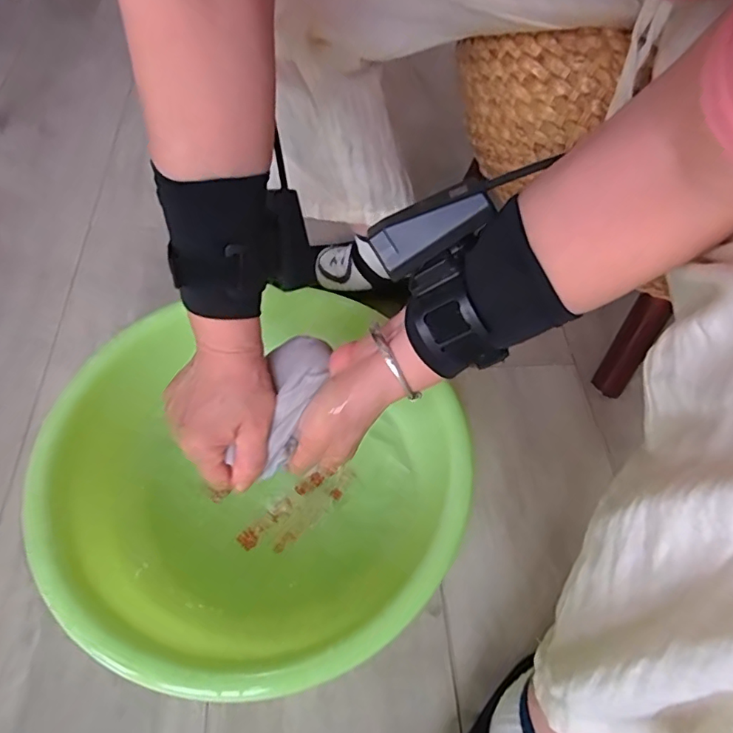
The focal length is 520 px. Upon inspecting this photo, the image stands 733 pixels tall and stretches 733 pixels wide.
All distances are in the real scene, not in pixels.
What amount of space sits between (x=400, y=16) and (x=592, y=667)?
0.430 m

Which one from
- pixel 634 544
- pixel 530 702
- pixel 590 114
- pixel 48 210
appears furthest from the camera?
pixel 48 210

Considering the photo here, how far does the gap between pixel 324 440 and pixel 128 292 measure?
403 millimetres

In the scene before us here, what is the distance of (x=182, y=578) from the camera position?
44.4 centimetres

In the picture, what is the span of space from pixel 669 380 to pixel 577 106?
0.812 ft

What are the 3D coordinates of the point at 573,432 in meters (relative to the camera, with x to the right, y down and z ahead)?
(0.227, 0.073, 0.566)

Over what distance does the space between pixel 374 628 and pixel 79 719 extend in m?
0.251

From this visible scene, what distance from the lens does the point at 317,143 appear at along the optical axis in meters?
0.447

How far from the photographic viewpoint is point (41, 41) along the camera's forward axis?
904mm

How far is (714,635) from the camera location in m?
0.180

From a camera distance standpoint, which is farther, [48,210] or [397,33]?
[48,210]

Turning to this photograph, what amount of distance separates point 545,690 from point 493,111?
43.3 cm

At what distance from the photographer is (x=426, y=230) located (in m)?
0.291

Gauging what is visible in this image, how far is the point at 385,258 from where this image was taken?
29.9 cm

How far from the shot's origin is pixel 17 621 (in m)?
0.435

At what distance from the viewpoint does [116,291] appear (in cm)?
63.1

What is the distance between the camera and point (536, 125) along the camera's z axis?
412 millimetres

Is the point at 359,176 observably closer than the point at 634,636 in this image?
No

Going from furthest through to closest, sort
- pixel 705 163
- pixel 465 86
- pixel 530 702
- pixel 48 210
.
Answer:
pixel 48 210, pixel 465 86, pixel 530 702, pixel 705 163

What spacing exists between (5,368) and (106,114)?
18.33 inches

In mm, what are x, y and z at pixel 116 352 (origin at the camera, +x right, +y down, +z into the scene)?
(-222, -12, 464)

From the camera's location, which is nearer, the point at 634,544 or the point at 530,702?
the point at 634,544

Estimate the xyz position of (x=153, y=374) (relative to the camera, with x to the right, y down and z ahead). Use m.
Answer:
(-0.198, 0.007, 0.485)
